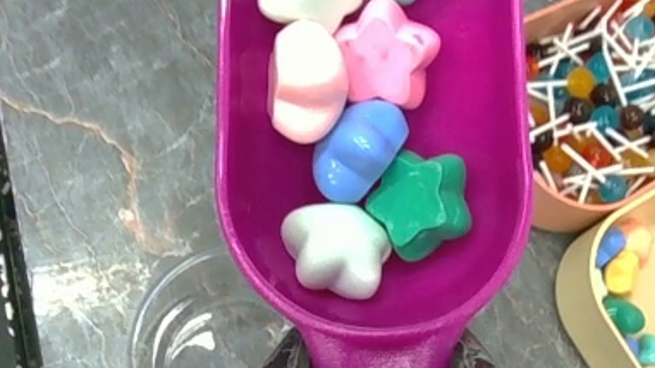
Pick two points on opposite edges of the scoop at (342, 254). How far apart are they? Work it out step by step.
Physical size ≈ 5.0 cm
Opposite edges: (232, 254), (520, 254)
Size in pixels = 520 - 232 = 288 px
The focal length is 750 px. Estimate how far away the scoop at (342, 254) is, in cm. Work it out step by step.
Depth = focal length * physical size / size in pixels = 750 * 5.0 / 288 = 13.0 cm
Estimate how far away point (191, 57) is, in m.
0.35
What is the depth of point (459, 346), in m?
0.13
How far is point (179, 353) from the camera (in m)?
0.31
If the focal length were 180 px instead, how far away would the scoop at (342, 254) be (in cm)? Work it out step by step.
Depth = focal length * physical size / size in pixels = 180 * 5.0 / 288 = 3.1 cm
